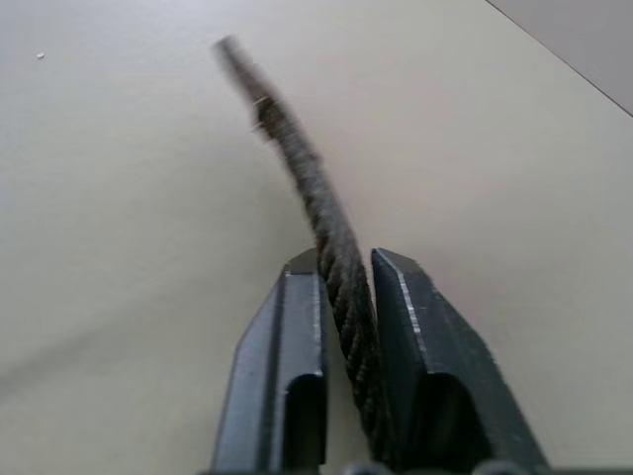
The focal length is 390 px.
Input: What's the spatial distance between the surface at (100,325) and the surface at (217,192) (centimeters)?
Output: 4.5cm.
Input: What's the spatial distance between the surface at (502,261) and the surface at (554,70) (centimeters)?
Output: 9.3cm.
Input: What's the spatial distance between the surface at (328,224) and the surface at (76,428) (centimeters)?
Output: 7.2cm.
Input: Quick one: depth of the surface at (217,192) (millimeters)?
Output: 109mm.
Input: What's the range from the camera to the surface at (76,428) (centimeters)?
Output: 8.3cm.
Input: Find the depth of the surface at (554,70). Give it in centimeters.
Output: 14.7cm.
